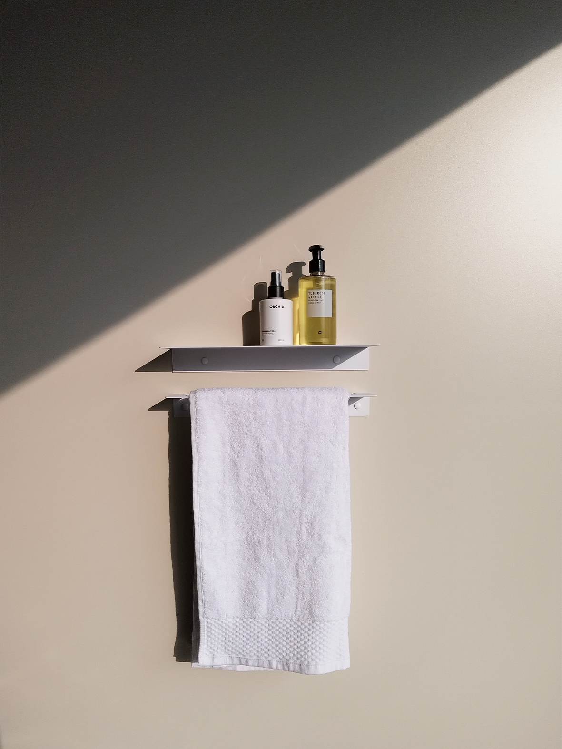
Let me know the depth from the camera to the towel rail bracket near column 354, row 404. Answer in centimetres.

138.1

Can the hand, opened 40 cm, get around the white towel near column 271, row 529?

Yes

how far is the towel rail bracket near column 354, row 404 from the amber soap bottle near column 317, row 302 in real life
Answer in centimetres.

22.7

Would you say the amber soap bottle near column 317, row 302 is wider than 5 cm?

Yes

